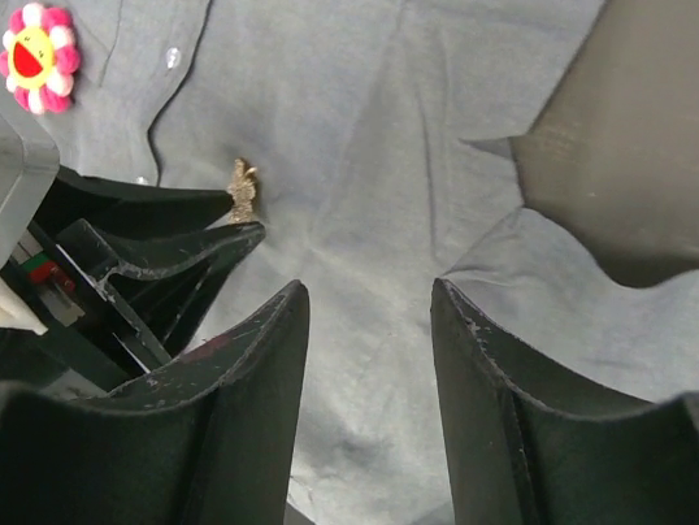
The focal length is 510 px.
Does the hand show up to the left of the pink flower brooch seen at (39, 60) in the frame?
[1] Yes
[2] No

[2]

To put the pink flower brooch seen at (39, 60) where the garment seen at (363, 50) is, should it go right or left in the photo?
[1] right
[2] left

[1]

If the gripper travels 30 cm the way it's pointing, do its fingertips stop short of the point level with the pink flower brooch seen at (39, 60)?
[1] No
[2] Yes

[1]

